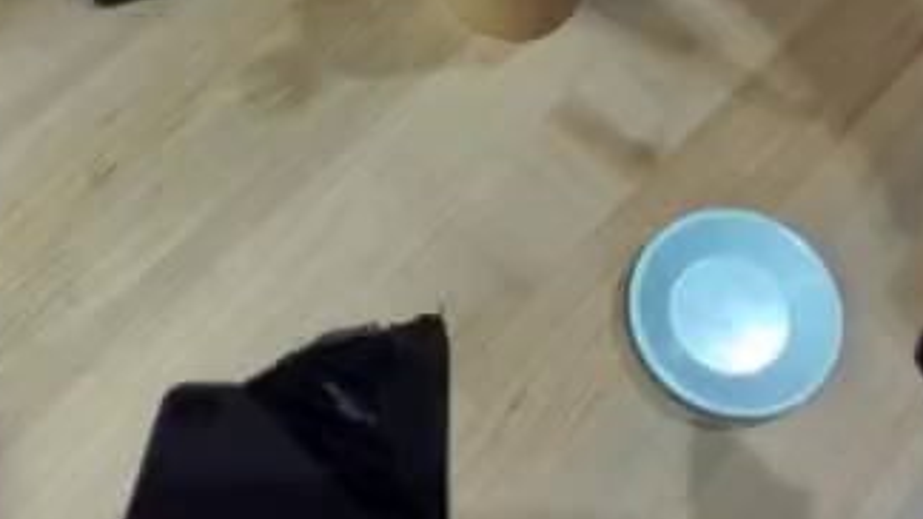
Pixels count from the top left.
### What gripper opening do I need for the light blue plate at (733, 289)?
approximately 8.0 cm

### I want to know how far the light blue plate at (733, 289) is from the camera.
approximately 38.9 cm

